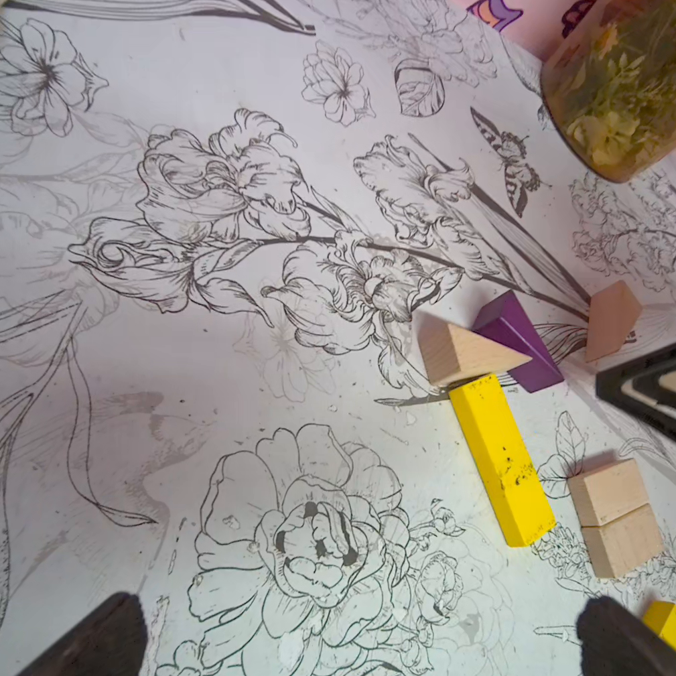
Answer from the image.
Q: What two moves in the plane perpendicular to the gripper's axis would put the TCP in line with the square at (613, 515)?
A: Right by 0.159 m, then down by 0.122 m
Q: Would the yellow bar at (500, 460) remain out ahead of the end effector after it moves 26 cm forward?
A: No
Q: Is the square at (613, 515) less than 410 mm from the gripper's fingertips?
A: Yes
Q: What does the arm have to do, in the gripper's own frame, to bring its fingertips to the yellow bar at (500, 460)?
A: Right by 0.078 m, then down by 0.073 m, then forward by 0.144 m
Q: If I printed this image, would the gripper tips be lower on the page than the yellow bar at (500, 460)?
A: Yes
